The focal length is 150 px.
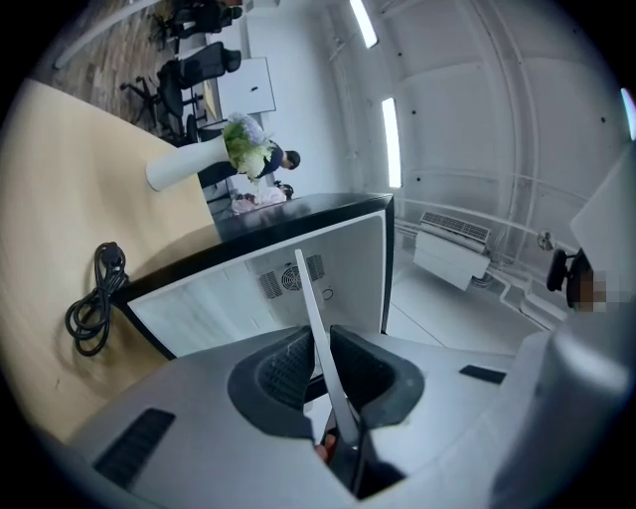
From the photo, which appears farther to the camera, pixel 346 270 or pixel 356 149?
pixel 356 149

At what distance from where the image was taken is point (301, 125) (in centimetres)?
223.7

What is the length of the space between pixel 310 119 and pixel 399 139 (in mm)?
1725

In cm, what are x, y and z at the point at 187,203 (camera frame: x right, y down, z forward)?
(-51.8, -19.4, 45.7)

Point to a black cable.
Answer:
(94,309)

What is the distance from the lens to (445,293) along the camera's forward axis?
5.554ft

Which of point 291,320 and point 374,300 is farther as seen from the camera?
point 291,320

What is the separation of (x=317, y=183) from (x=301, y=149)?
28.01 inches

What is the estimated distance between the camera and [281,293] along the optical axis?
445mm

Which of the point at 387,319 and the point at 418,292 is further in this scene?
the point at 418,292

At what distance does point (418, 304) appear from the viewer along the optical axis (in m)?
1.68

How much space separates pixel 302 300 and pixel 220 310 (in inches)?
10.11

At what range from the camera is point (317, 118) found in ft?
7.45

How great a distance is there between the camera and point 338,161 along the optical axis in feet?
9.15

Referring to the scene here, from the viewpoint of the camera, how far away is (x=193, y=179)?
544 millimetres

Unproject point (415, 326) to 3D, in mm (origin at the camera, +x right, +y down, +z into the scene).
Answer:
(1101, 850, 1448)

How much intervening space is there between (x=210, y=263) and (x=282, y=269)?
27.4cm

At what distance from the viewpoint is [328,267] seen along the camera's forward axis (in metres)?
0.48
